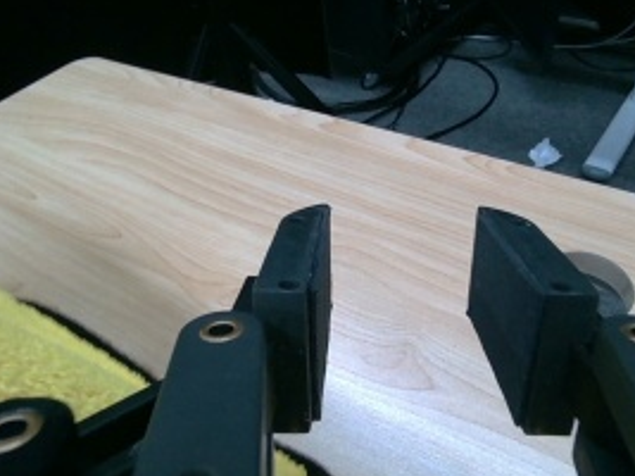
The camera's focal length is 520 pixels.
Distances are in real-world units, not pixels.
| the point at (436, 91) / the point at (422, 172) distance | 52.4 inches |
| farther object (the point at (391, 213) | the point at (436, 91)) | The point at (436, 91) |
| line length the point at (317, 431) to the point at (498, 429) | 3.2 inches |
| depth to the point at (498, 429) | 8.7 inches |
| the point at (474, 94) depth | 60.4 inches |
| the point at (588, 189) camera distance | 12.3 inches |
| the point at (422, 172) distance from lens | 13.8 inches |
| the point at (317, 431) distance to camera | 9.3 inches |
